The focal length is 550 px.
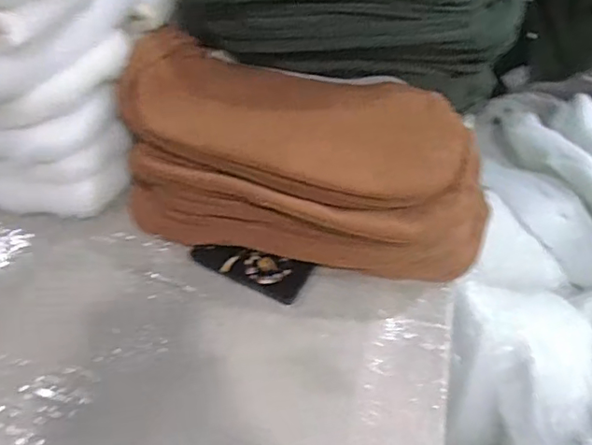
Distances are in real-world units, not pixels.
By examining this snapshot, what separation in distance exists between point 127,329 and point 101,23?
1.313ft

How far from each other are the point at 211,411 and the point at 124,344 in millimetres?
148

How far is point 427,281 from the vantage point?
0.734 metres

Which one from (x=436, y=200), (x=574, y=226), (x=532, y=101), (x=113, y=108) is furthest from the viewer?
(x=532, y=101)

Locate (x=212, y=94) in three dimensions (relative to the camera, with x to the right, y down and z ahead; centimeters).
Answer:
(-11.8, -18.0, 77.6)

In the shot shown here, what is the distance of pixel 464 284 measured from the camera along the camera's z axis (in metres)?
1.031

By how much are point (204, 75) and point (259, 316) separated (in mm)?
360

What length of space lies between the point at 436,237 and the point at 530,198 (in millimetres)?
710

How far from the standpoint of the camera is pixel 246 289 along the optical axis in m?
0.727

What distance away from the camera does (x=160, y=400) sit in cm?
65.6

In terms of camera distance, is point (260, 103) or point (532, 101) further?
point (532, 101)

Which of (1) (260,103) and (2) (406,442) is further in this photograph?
(1) (260,103)

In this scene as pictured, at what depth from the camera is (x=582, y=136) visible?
1.402 meters

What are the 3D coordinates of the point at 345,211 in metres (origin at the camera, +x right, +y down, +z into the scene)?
(0.062, -0.014, 0.701)

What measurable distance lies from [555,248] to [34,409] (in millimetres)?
1128

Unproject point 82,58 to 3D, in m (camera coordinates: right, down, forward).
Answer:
(-0.274, -0.211, 0.708)

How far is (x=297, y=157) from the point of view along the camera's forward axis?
0.709 metres

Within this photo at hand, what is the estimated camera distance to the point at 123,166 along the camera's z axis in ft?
2.638

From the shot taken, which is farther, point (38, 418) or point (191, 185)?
point (191, 185)

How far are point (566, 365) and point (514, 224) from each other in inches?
11.97

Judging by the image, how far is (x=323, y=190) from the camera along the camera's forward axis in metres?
0.695

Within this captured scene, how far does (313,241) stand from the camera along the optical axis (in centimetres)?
72.3

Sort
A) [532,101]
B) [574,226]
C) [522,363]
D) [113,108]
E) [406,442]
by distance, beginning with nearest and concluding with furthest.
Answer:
[406,442] → [113,108] → [522,363] → [574,226] → [532,101]
